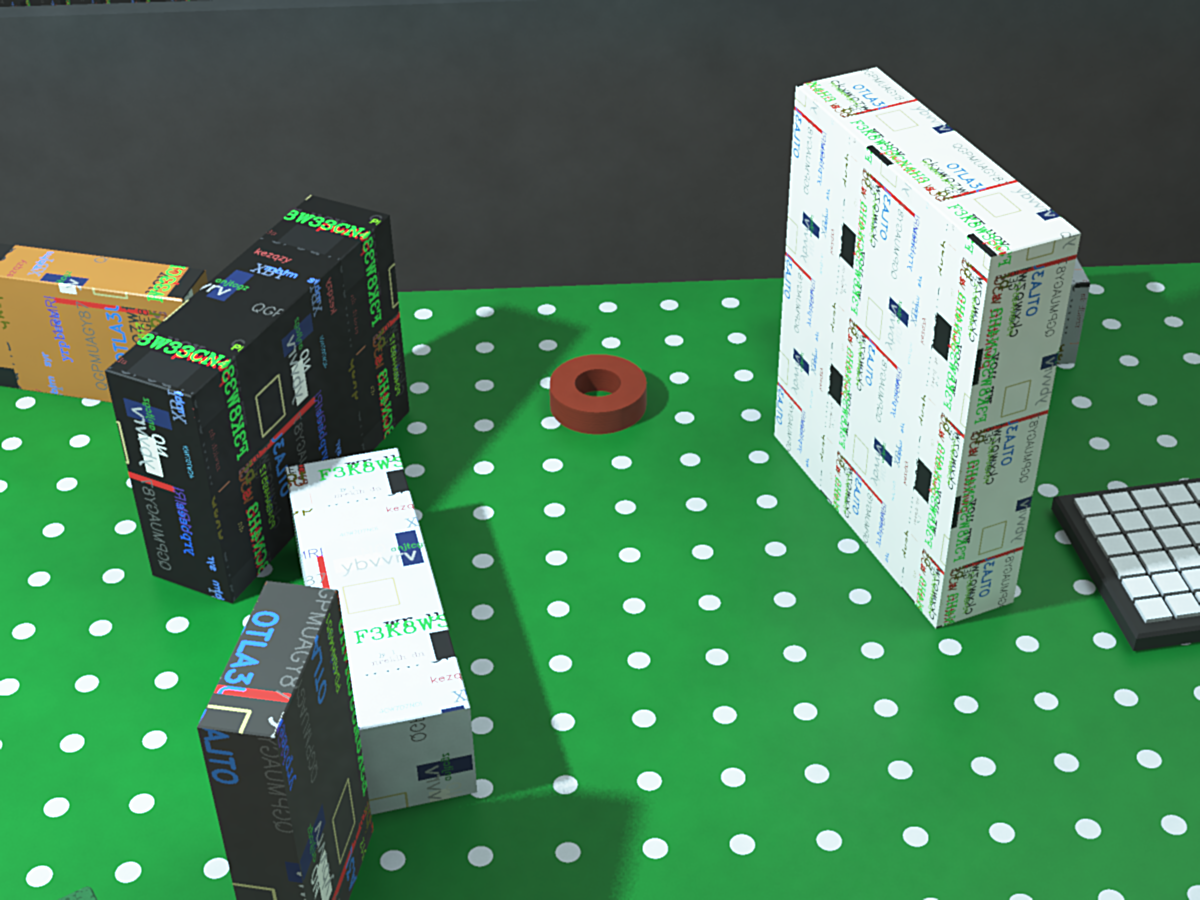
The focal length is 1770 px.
Q: depth of the box near column 260, row 392
Answer in cm. Format: JSON
A: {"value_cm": 104.6}
Q: From the camera, how far is the spot at column 857, row 836 (cm)? Format: JSON
A: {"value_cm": 93.7}
Q: Taking 200 cm as the threshold, is the spot at column 377, row 710 beyond it from the camera? Format: JSON
A: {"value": false}
Q: How far off is the spot at column 830, row 196 from whoever took this picture (cm)? Format: JSON
A: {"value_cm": 103.5}
